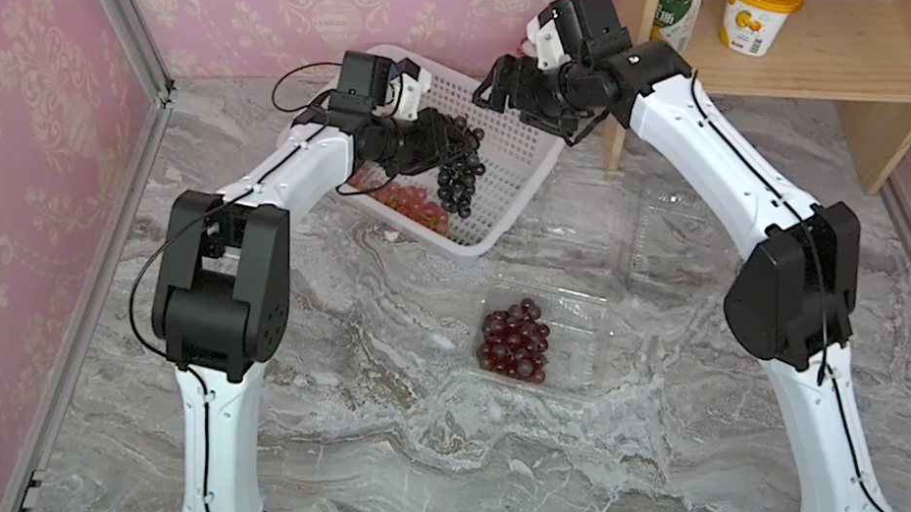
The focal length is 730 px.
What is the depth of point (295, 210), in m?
0.644
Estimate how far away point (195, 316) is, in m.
0.571
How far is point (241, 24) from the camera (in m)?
1.179
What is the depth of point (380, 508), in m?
0.818
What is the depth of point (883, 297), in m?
0.981
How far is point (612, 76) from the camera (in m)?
0.699
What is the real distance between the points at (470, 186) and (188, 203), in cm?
46.0
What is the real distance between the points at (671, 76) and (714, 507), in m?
0.494
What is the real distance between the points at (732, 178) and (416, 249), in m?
0.521
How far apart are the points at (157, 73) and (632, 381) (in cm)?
90.1
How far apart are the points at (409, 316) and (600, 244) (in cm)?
28.6
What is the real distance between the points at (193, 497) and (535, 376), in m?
0.386
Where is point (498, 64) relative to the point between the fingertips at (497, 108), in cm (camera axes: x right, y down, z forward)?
-0.2, -4.6, -8.5
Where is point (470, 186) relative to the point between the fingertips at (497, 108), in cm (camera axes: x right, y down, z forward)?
-3.5, 10.3, 4.8
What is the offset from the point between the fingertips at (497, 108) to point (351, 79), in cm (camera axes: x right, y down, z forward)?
-17.0, -2.6, -10.7
